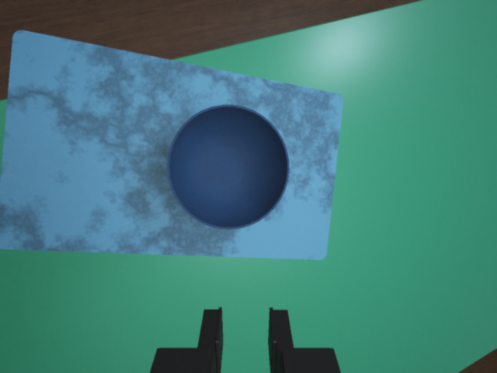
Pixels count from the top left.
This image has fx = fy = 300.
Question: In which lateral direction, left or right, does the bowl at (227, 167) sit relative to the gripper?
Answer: Should be left.

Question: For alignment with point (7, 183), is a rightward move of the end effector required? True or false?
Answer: false

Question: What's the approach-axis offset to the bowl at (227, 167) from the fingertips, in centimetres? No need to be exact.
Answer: 36 centimetres more.

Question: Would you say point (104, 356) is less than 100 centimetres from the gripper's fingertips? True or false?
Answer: true

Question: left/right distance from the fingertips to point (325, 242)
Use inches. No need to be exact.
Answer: That's 5 inches to the right.

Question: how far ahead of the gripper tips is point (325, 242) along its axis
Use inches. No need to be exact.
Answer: Looks like 14 inches.

